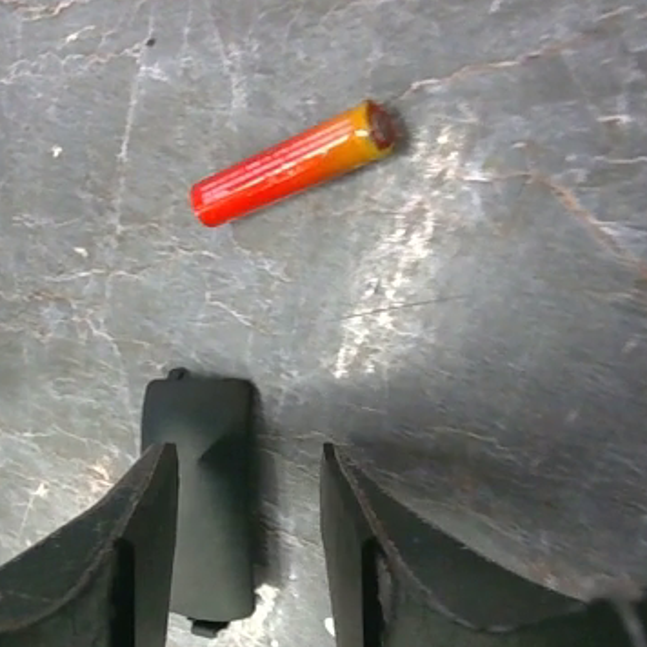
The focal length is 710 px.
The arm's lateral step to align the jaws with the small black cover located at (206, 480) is 0.9 centimetres left.
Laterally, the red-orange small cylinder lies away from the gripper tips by 0.9 centimetres right.
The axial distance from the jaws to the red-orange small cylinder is 3.6 centimetres.
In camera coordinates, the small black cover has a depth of 16.0 centimetres.
